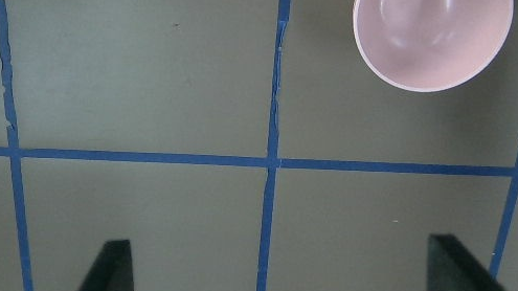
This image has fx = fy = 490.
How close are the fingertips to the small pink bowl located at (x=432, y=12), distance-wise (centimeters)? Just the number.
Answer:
31
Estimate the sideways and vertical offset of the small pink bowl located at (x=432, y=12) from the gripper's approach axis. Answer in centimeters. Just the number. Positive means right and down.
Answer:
[15, -8]
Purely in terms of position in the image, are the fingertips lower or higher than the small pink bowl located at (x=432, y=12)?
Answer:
lower
